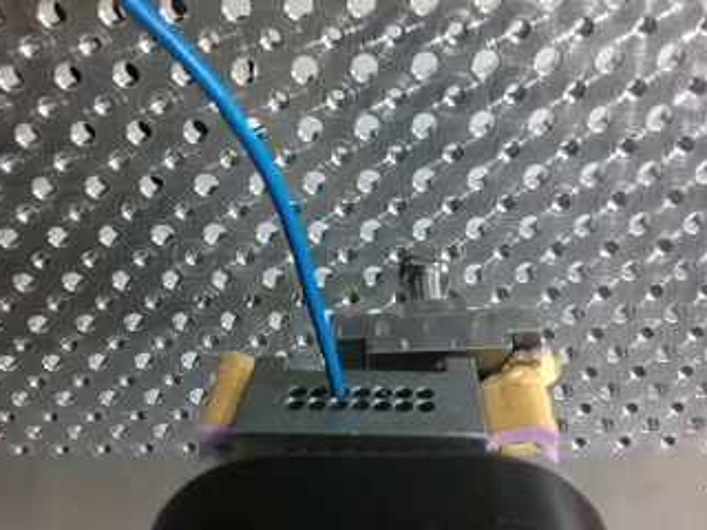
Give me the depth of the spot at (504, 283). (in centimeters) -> approx. 26.0 cm
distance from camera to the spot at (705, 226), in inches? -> approx. 9.6 in
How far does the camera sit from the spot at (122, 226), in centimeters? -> approx. 25.7 cm
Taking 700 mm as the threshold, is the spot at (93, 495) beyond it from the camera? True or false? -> false
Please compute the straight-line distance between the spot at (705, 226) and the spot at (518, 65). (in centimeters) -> approx. 9.5 cm
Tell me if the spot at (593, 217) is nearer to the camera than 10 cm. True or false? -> false
